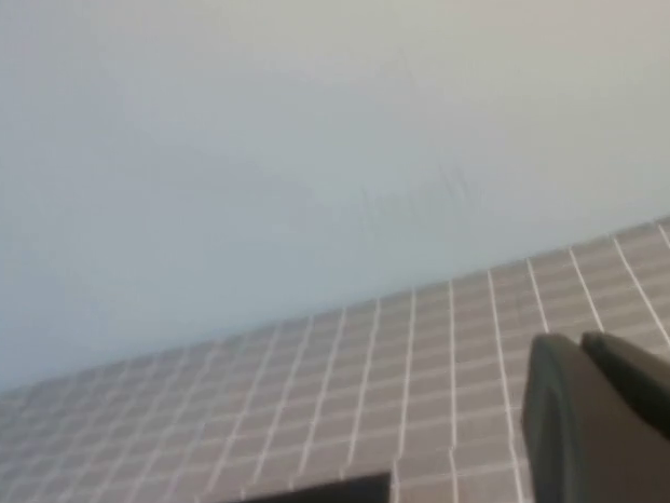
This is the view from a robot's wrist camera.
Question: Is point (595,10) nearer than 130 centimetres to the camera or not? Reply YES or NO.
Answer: YES

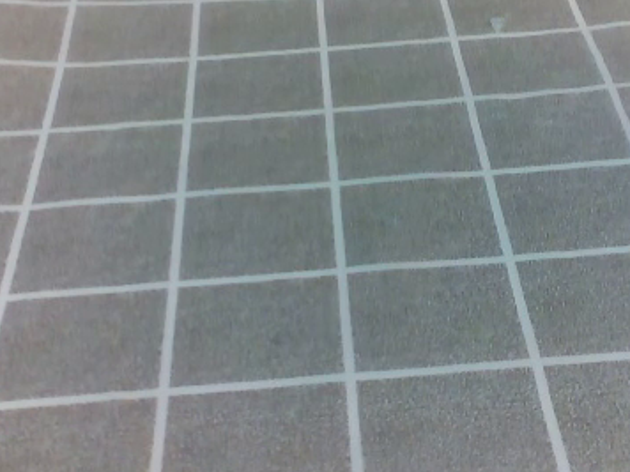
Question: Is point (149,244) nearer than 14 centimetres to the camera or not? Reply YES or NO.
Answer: NO

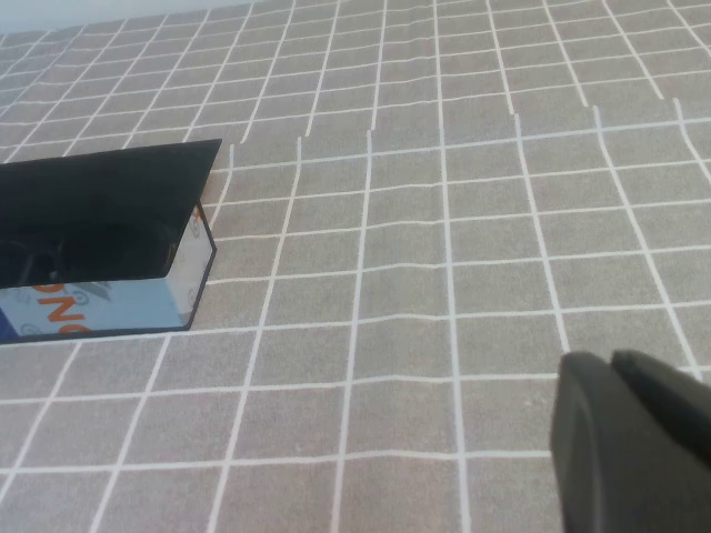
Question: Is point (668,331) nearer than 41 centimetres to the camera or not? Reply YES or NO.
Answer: YES

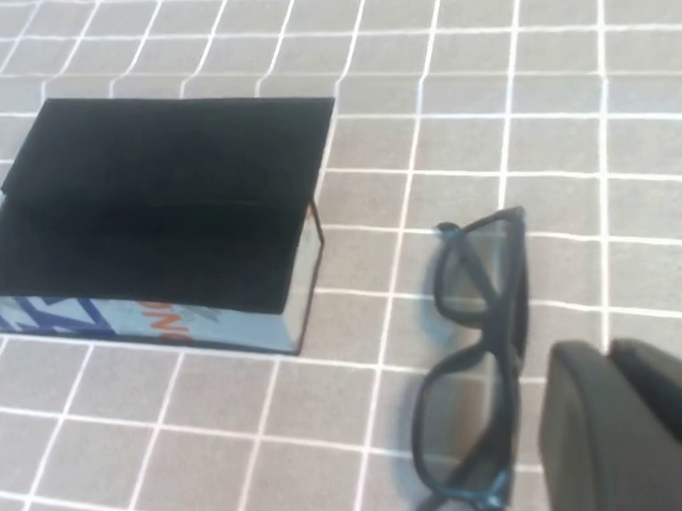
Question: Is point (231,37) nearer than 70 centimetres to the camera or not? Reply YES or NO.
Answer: YES

